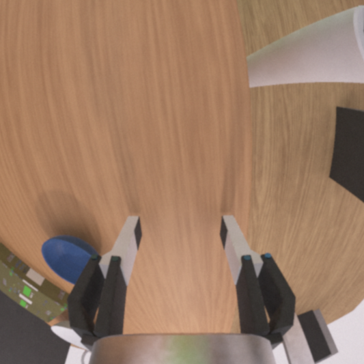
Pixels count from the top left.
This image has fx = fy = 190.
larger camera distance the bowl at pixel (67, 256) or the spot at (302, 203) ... spot at (302, 203)
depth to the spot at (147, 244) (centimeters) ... 19
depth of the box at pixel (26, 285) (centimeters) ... 20
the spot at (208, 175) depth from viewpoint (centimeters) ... 16
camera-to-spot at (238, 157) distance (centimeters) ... 15
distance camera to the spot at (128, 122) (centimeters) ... 14
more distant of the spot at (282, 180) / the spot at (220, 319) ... spot at (282, 180)
